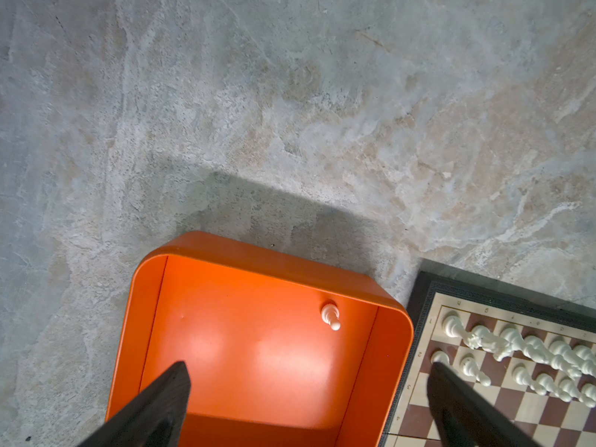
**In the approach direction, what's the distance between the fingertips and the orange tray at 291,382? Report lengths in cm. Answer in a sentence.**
Along where the gripper points, the separation between its tips and the orange tray at 291,382 is 8.5 cm.

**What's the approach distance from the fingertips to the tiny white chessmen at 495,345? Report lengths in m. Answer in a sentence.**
To be level with the tiny white chessmen at 495,345, the gripper must still advance 0.087 m.

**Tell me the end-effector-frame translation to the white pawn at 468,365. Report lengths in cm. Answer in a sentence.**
The TCP reaches the white pawn at 468,365 after a tool-frame translation of 15.0 cm right, 12.1 cm down and 9.2 cm forward.

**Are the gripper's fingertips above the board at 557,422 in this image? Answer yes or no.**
Yes.

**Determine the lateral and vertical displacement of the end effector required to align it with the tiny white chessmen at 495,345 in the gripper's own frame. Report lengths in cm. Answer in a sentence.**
Aligning the claw with the tiny white chessmen at 495,345 in the gripper frame takes 16.2 cm right and 9.1 cm down.

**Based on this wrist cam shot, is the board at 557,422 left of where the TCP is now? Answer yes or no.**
No

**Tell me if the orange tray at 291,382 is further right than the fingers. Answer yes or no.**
No

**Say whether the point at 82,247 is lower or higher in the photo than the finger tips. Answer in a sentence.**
The point at 82,247 is higher in the photo.

